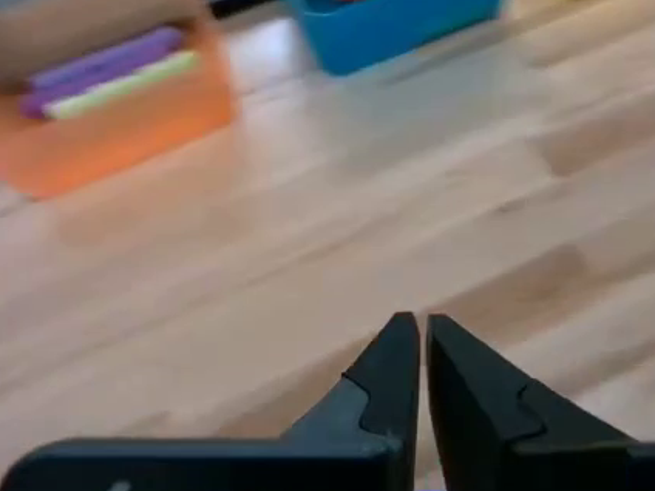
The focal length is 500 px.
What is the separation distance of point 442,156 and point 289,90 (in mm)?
138

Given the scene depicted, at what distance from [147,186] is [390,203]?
0.181m

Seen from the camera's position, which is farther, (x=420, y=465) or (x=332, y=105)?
(x=332, y=105)

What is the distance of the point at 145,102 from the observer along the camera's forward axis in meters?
0.354

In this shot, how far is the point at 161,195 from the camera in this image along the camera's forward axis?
38.4cm

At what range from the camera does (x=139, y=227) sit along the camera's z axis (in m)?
0.373

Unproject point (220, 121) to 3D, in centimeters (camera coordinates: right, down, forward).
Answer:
(-8.2, -9.6, 39.8)

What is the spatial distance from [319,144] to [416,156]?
75 millimetres

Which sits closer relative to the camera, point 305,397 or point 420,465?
point 420,465

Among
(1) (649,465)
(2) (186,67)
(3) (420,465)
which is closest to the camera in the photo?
(1) (649,465)

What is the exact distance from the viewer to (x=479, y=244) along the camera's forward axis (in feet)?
1.091

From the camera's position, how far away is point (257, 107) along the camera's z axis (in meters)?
0.410

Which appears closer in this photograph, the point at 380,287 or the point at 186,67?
the point at 380,287

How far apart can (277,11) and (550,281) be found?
332 mm

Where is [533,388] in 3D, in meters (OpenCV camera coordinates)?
(0.030, 0.021, 0.069)

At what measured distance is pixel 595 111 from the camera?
0.368m

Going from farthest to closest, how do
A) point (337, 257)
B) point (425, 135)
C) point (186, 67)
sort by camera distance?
point (186, 67) → point (425, 135) → point (337, 257)

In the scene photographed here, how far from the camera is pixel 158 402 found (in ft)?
1.036

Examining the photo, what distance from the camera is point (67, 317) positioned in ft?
1.147

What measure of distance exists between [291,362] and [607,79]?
0.328m

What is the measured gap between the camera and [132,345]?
335 millimetres

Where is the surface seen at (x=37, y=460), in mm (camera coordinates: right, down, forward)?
(-20, 15, 37)
